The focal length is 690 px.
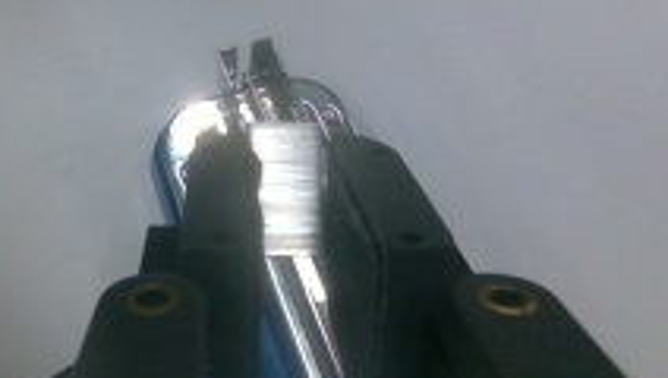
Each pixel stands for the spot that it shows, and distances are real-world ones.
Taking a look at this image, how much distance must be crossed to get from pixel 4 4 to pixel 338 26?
117 millimetres

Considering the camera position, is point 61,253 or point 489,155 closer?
point 61,253

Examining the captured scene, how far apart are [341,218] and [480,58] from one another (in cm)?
15.9

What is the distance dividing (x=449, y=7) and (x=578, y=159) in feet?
0.221

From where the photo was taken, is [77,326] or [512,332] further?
[77,326]

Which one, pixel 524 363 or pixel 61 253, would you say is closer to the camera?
pixel 524 363

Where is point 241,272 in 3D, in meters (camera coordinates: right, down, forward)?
(-0.011, 0.009, 0.077)

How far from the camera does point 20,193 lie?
189mm

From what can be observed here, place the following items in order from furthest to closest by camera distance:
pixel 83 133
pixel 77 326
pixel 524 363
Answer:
pixel 83 133 > pixel 77 326 > pixel 524 363

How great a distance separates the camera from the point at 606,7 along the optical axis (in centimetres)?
24.8

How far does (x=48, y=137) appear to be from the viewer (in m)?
0.199

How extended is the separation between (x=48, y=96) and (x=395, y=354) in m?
0.167

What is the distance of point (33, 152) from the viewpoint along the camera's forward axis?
0.196m

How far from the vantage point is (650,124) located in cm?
22.5

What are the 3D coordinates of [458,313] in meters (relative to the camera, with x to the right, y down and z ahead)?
(0.012, 0.012, 0.069)

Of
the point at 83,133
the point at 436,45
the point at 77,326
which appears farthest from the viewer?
the point at 436,45

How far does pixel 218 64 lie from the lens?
215 millimetres

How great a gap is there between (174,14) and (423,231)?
175 mm

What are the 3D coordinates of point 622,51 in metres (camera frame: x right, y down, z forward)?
(0.093, -0.045, 0.238)

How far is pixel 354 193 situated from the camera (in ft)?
0.283

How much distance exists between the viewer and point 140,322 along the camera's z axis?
64 millimetres

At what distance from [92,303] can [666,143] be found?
0.571 ft

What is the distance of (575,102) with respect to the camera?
22.6cm
